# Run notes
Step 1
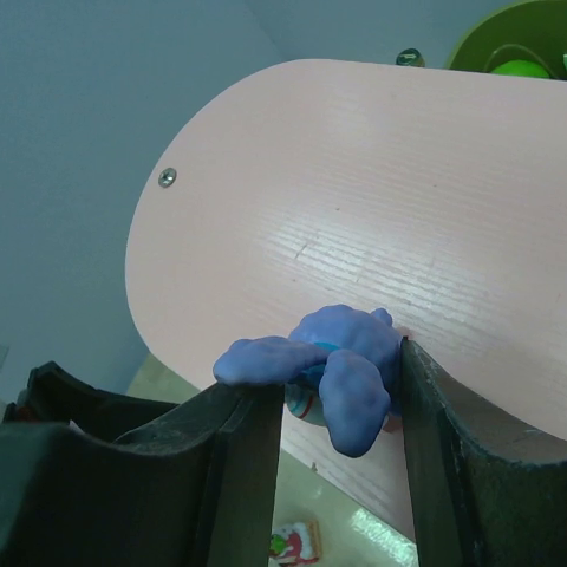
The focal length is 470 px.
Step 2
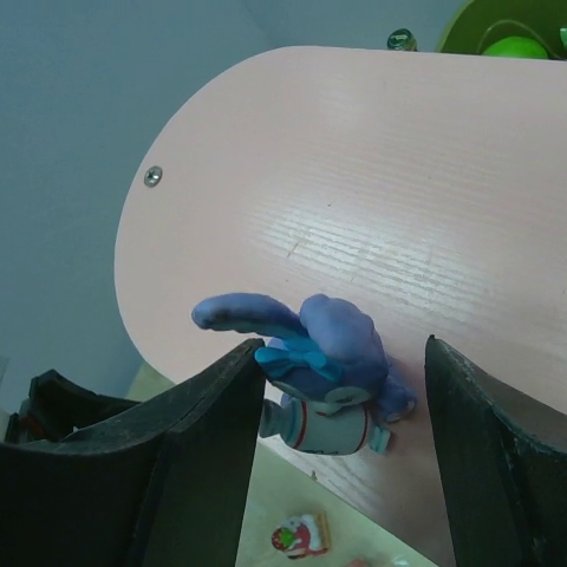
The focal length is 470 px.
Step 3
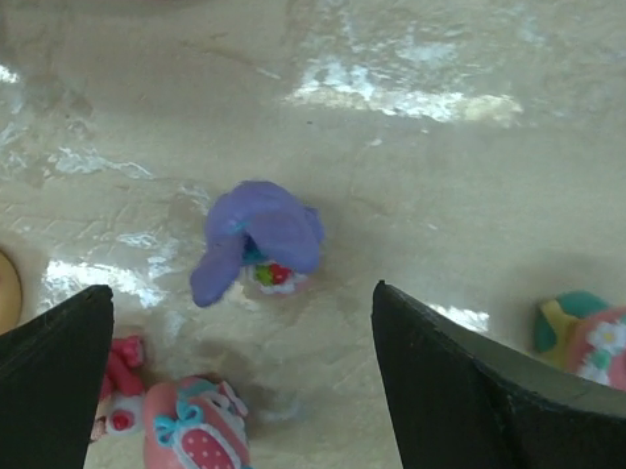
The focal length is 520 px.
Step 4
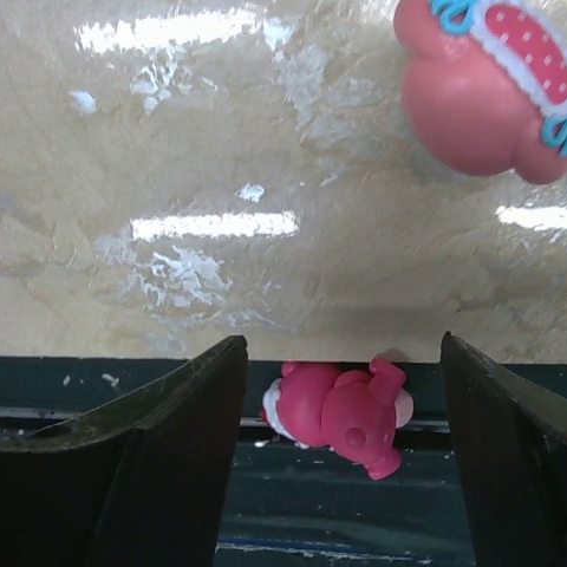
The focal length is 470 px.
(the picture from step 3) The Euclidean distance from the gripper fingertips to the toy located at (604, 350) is 12.3 centimetres.
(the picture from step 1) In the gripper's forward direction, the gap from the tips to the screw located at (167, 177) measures 14.2 centimetres.
